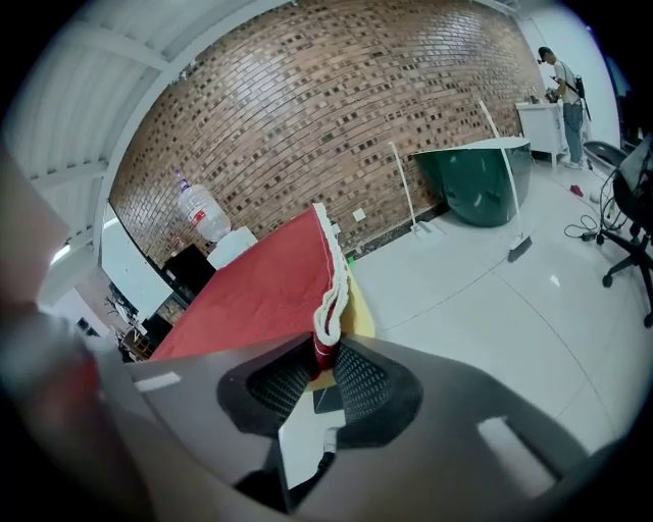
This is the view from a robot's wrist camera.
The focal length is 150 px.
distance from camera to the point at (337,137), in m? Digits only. 0.984
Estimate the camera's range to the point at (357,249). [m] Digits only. 1.447
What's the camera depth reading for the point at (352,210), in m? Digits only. 1.282
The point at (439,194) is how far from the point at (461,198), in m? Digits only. 0.293
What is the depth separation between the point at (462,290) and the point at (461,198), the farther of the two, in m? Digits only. 0.139
